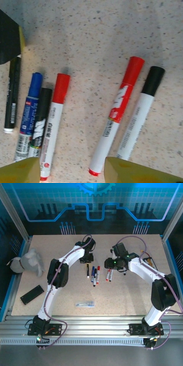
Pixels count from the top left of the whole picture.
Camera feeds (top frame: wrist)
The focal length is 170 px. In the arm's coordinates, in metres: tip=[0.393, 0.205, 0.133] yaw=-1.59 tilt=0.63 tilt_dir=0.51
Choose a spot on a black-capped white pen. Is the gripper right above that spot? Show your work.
Black-capped white pen: at (139, 116)
Going straight down, the gripper lands at: (103, 139)
Gap right in the picture ≈ 0.041 m
Gap up in the picture ≈ 0.026 m
Picture right, in the arm's axes = (cos(yaw), sin(yaw)) = (cos(-1.59), sin(-1.59)) = (-0.019, -1.000)
Picture up, in the arm's axes = (-sin(yaw), cos(yaw)) = (1.000, -0.019)
Move = gap right × picture right + gap up × picture up = 0.041 × (-0.019, -1.000) + 0.026 × (1.000, -0.019) = (0.025, -0.041) m
Target = tip + move = (0.393, 0.205) + (0.025, -0.041) = (0.418, 0.164) m
Distance to move = √(0.025² + (-0.041)²) = 0.048 m
Lined up (within 0.02 m)? 0.048 ≥ 0.02, so no
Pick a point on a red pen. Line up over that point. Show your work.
Red pen: at (118, 114)
Going straight down, the gripper lands at: (103, 139)
Gap right in the picture ≈ 0.018 m
Gap up in the picture ≈ 0.029 m
Picture right, in the arm's axes = (cos(yaw), sin(yaw)) = (cos(-1.59), sin(-1.59)) = (-0.019, -1.000)
Picture up, in the arm's axes = (-sin(yaw), cos(yaw)) = (1.000, -0.019)
Move = gap right × picture right + gap up × picture up = 0.018 × (-0.019, -1.000) + 0.029 × (1.000, -0.019) = (0.029, -0.019) m
Target = tip + move = (0.393, 0.205) + (0.029, -0.019) = (0.422, 0.186) m
Distance to move = √(0.029² + (-0.019)²) = 0.035 m
Lined up to begin with (within 0.02 m)? 0.035 ≥ 0.02, so no
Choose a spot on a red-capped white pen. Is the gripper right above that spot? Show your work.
Red-capped white pen: at (54, 123)
Going straight down, the gripper lands at: (103, 139)
Gap right in the picture ≈ -0.060 m
Gap up in the picture ≈ 0.018 m
Picture right, in the arm's axes = (cos(yaw), sin(yaw)) = (cos(-1.59), sin(-1.59)) = (-0.019, -1.000)
Picture up, in the arm's axes = (-sin(yaw), cos(yaw)) = (1.000, -0.019)
Move = gap right × picture right + gap up × picture up = -0.060 × (-0.019, -1.000) + 0.018 × (1.000, -0.019) = (0.019, 0.060) m
Target = tip + move = (0.393, 0.205) + (0.019, 0.060) = (0.412, 0.265) m
Distance to move = √(0.019² + 0.060²) = 0.063 m
Lined up (within 0.02 m)? 0.063 ≥ 0.02, so no
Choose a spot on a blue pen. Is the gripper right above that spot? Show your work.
Blue pen: at (28, 115)
Going straight down, the gripper lands at: (103, 139)
Gap right in the picture ≈ -0.098 m
Gap up in the picture ≈ 0.028 m
Picture right, in the arm's axes = (cos(yaw), sin(yaw)) = (cos(-1.59), sin(-1.59)) = (-0.019, -1.000)
Picture up, in the arm's axes = (-sin(yaw), cos(yaw)) = (1.000, -0.019)
Move = gap right × picture right + gap up × picture up = -0.098 × (-0.019, -1.000) + 0.028 × (1.000, -0.019) = (0.030, 0.097) m
Target = tip + move = (0.393, 0.205) + (0.030, 0.097) = (0.423, 0.302) m
Distance to move = √(0.030² + 0.097²) = 0.102 m
Lined up (within 0.02 m)? 0.102 ≥ 0.02, so no
